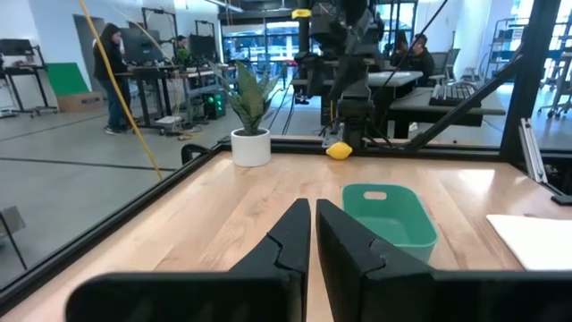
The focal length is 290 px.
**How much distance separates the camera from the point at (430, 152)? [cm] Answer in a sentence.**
Looking through the camera, the point at (430, 152) is about 70.2 cm away.

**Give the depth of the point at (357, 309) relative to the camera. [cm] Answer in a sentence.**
From the lens, the point at (357, 309) is about 6.4 cm away.

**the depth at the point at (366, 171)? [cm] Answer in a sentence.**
From where the picture was taken, the point at (366, 171) is about 64.2 cm away.

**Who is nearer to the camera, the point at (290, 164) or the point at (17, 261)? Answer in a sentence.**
Between the point at (290, 164) and the point at (17, 261), the one closer to the camera is the point at (290, 164).

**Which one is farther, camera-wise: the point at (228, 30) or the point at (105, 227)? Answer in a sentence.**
Of the point at (228, 30) and the point at (105, 227), the more remote from the camera is the point at (228, 30).

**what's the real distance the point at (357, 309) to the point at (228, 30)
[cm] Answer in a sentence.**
As the crow flies, the point at (357, 309) to the point at (228, 30) is 492.8 cm.

